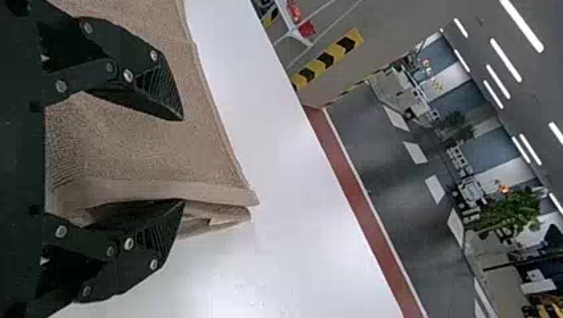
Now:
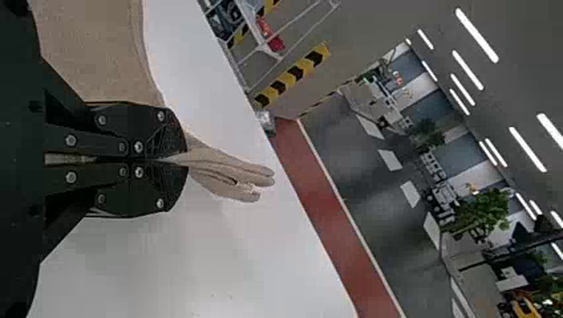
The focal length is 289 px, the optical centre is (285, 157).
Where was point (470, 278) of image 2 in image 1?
[494, 279]
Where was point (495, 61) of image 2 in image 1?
[540, 51]
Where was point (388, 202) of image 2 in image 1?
[412, 196]
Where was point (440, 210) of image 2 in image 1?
[465, 206]
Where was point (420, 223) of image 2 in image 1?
[444, 219]
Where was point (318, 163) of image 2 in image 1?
[342, 154]
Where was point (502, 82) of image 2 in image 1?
[546, 74]
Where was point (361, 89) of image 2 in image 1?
[389, 79]
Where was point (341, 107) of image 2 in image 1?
[368, 98]
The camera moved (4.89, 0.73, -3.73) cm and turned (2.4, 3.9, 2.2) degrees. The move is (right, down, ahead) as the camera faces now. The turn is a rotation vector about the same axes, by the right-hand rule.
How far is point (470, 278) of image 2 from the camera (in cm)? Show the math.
Same point in image 1: (494, 279)
Lens distortion: small
Corrected for the turn = (494, 279) rotated by (-2.4, -3.9, -2.2) degrees = (473, 280)
Parallax in x = 473 − 470 = 3 px, too small to triangulate
Depth by eye ≈ 651.8 cm
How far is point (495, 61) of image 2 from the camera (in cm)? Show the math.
Same point in image 1: (540, 51)
Lens distortion: small
Corrected for the turn = (540, 51) rotated by (-2.4, -3.9, -2.2) degrees = (500, 61)
Parallax in x = 500 − 495 = 5 px, too small to triangulate
Depth by eye ≈ 504.5 cm
